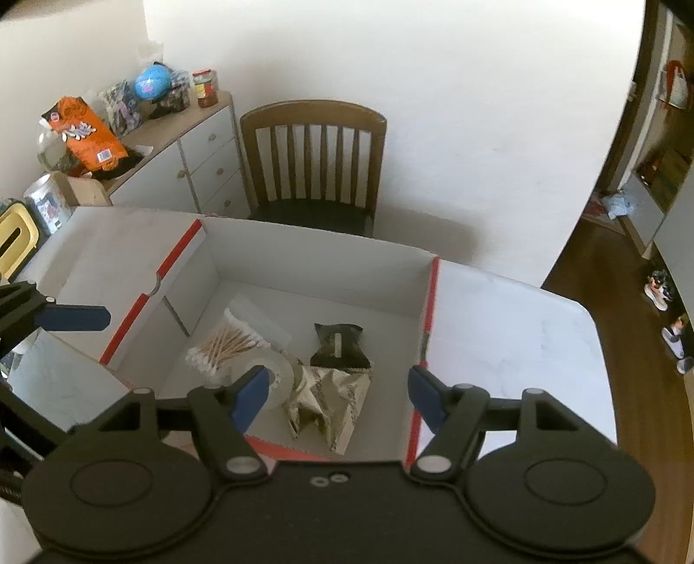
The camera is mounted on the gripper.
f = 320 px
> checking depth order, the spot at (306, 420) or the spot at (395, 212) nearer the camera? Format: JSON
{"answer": "spot at (306, 420)"}
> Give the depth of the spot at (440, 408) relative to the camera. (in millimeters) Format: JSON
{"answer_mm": 94}
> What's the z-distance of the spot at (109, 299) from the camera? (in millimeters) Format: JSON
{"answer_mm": 421}
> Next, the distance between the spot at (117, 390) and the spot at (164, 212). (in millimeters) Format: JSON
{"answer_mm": 368}
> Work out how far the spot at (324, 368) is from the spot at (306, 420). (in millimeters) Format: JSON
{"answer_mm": 56}
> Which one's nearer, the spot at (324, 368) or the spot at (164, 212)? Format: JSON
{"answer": "spot at (324, 368)"}
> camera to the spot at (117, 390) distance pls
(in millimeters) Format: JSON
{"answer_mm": 329}
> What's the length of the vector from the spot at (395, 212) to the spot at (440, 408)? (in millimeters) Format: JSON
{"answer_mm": 1144}
